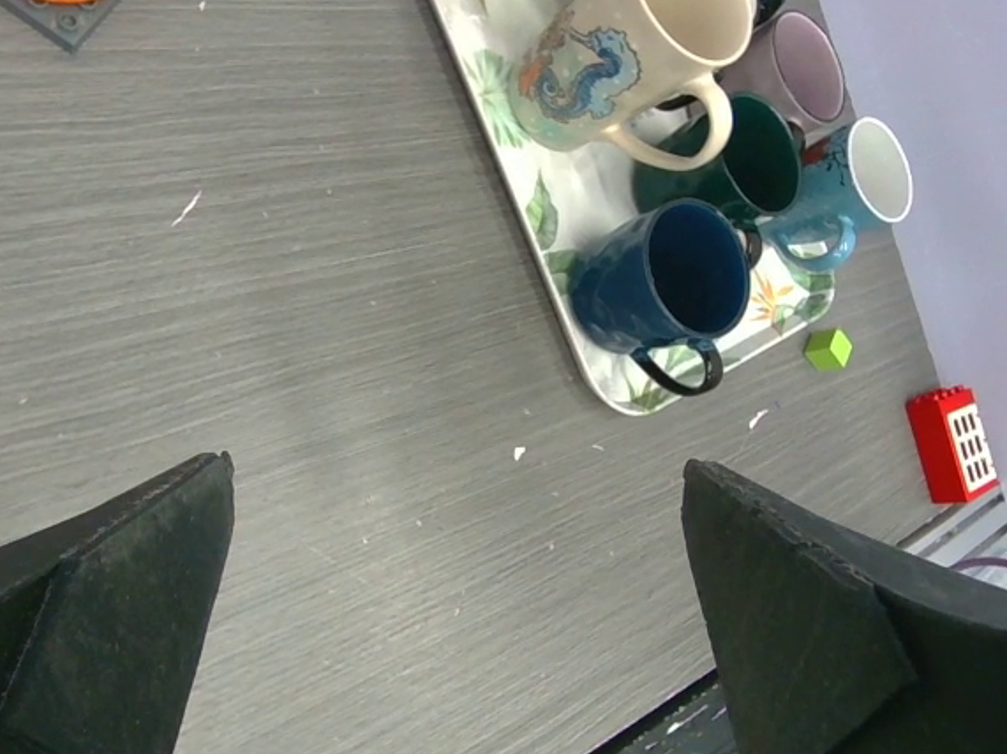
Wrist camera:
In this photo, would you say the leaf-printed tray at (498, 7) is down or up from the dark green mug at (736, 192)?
Up

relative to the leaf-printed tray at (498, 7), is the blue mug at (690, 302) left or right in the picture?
Right

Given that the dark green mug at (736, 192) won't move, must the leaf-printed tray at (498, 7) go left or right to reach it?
Right

